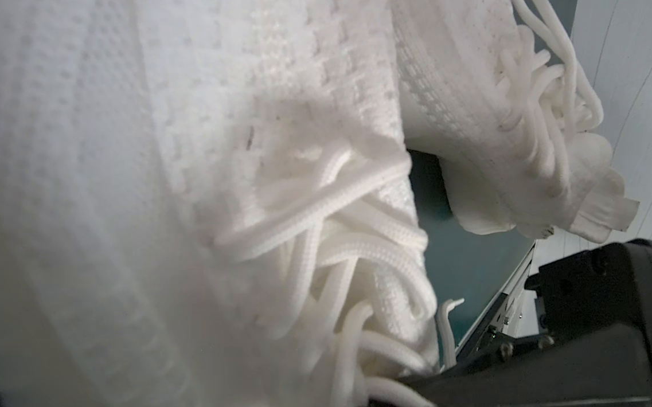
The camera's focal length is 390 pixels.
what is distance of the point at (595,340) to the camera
94 millimeters
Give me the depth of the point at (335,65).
83 millimeters
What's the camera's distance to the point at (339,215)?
84 millimeters
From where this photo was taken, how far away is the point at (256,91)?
75 millimeters
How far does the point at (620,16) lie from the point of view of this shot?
504 millimeters
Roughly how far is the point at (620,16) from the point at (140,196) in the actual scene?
690 millimeters
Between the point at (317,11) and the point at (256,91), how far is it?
20 millimeters
